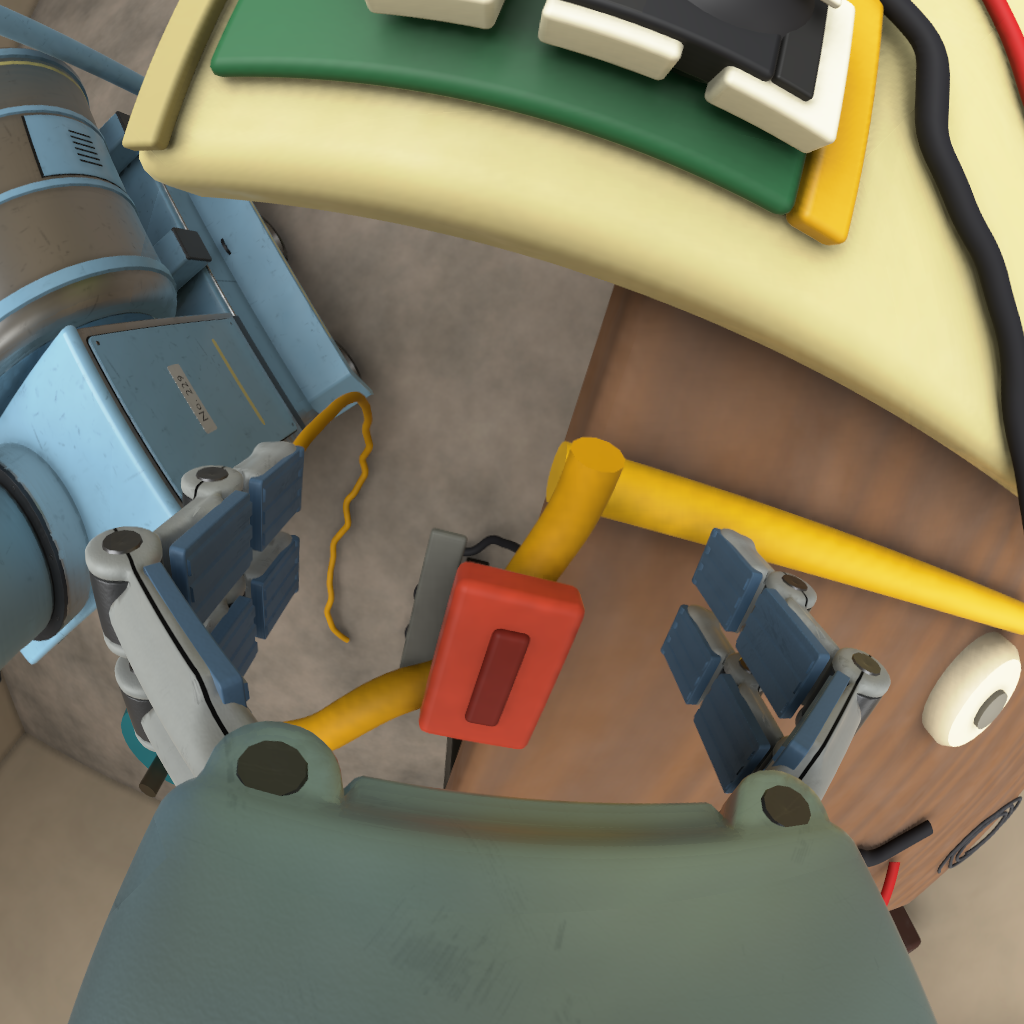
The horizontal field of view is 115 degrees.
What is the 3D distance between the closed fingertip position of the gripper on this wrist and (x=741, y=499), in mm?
96

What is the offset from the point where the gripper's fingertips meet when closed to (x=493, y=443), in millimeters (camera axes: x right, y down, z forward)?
(-32, -146, 829)

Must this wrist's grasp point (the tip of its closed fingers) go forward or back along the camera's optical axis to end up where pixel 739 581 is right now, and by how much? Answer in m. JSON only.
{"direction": "back", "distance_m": 0.023}

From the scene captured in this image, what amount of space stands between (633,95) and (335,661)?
1248 mm

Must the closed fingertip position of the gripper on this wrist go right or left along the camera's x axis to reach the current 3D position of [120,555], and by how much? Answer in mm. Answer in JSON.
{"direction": "left", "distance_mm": 62}

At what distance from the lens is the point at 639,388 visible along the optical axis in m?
0.176

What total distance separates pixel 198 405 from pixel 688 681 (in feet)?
1.723

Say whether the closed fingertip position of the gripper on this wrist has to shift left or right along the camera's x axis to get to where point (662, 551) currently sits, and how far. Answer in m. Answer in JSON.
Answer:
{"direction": "right", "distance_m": 0.064}

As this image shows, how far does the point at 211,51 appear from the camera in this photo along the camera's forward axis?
0.272 ft

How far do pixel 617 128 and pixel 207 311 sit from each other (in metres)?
0.755

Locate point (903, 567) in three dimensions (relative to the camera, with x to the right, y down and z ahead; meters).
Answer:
(0.182, 0.026, 0.189)

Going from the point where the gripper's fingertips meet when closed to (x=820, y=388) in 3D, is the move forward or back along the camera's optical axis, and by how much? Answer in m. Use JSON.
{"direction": "forward", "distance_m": 0.029}

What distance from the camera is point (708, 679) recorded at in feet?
0.444

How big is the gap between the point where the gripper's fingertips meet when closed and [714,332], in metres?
0.113

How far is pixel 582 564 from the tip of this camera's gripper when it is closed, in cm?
6.1

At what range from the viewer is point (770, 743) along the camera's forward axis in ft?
0.354

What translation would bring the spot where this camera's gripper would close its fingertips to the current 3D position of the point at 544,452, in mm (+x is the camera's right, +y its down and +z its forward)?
(66, -130, 840)

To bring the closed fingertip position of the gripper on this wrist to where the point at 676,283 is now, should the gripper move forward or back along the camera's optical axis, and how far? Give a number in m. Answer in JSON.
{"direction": "back", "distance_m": 0.025}

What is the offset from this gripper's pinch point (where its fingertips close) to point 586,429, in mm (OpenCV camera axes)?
(31, -45, 41)

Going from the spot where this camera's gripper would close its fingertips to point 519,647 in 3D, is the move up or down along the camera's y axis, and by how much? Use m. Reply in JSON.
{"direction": "down", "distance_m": 0.020}
